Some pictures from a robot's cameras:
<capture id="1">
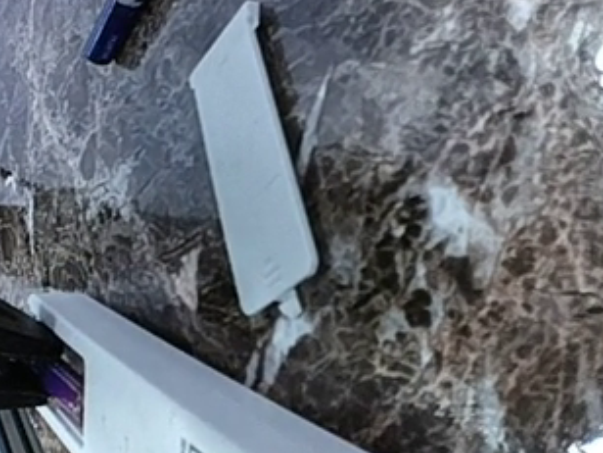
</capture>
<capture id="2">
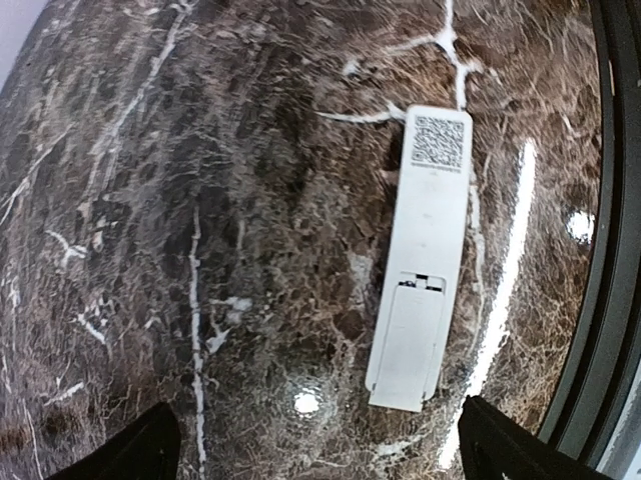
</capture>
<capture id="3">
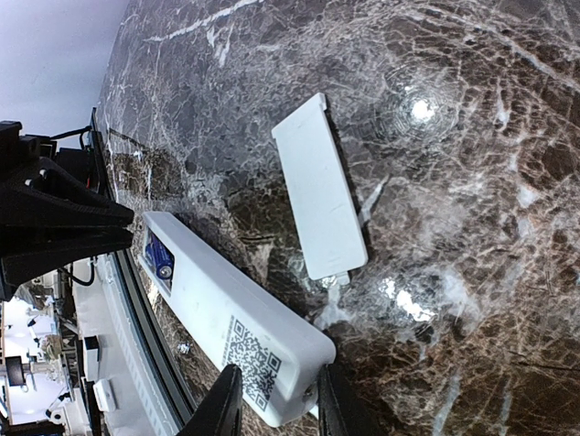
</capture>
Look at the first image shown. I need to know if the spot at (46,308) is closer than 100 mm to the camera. No
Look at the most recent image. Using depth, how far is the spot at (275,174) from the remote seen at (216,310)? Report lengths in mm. Approximately 58 mm.
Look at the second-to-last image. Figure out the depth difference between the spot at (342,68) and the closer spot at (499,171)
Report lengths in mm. By about 30 mm.
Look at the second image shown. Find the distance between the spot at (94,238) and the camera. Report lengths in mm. The camera is 237 mm from the spot at (94,238).
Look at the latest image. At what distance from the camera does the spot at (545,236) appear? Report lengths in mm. 57 mm.
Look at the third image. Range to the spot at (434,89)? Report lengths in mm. Around 78 mm.
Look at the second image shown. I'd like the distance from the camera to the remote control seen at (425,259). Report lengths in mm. Maybe 157 mm.
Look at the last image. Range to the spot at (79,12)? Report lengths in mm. About 408 mm from the camera.
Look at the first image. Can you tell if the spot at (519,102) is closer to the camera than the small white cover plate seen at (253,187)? Yes
